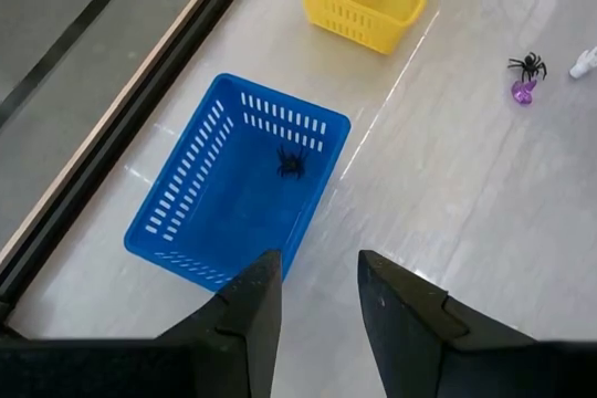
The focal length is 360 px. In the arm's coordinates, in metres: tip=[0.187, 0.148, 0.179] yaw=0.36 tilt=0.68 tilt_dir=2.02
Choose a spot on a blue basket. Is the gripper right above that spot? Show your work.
Blue basket: pixel (226, 189)
Where the gripper would land: (320, 301)
Error right in the picture ~ -0.079 m
Error up in the picture ~ 0.095 m
Picture right, in the arm's axes = (cos(yaw), sin(yaw)) = (cos(0.36), sin(0.36)) = (0.936, 0.352)
Picture up, in the arm's axes = (-sin(yaw), cos(yaw)) = (-0.352, 0.936)
Move = error right * picture right + error up * picture up = -0.079 * (0.936, 0.352) + 0.095 * (-0.352, 0.936) = (-0.107, 0.061) m
Target = tip + move = (0.187, 0.148) + (-0.107, 0.061) = (0.080, 0.209) m
Length of the move = sqrt((-0.107)**2 + 0.061**2) = 0.123 m
Lined up (within 0.02 m)? 0.123 >= 0.02, so no
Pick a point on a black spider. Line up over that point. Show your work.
Black spider: pixel (291, 163)
Where the gripper would land: (320, 301)
Error right in the picture ~ -0.022 m
Error up in the picture ~ 0.116 m
Picture right, in the arm's axes = (cos(yaw), sin(yaw)) = (cos(0.36), sin(0.36)) = (0.936, 0.352)
Picture up, in the arm's axes = (-sin(yaw), cos(yaw)) = (-0.352, 0.936)
Move = error right * picture right + error up * picture up = -0.022 * (0.936, 0.352) + 0.116 * (-0.352, 0.936) = (-0.061, 0.101) m
Target = tip + move = (0.187, 0.148) + (-0.061, 0.101) = (0.126, 0.249) m
Length of the move = sqrt((-0.061)**2 + 0.101**2) = 0.118 m
Already lined up (within 0.02 m)? 0.118 >= 0.02, so no
